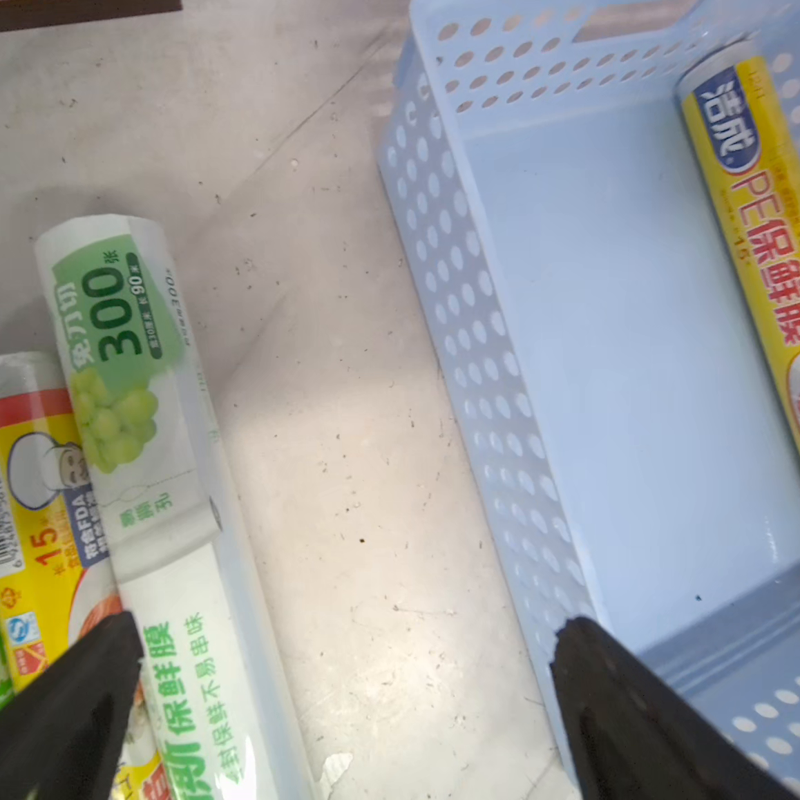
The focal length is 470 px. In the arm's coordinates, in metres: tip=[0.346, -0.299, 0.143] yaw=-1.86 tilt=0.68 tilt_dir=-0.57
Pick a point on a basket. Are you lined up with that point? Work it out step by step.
Basket: pixel (656, 528)
Going straight down, the gripper lands at: (297, 548)
Offset right in the picture: about 0.195 m
Offset up in the picture: about 0.002 m
Picture right, in the arm's axes = (cos(yaw), sin(yaw)) = (cos(-1.86), sin(-1.86)) = (-0.285, -0.958)
Picture up, in the arm's axes = (-sin(yaw), cos(yaw)) = (0.958, -0.285)
Move = offset right * picture right + offset up * picture up = 0.195 * (-0.285, -0.958) + 0.002 * (0.958, -0.285) = (-0.054, -0.187) m
Goal = tip + move = (0.346, -0.299) + (-0.054, -0.187) = (0.292, -0.486) m
Length of the move = sqrt((-0.054)^2 + (-0.187)^2) = 0.195 m
Lined up (within 0.02 m)? 0.195 >= 0.02, so no
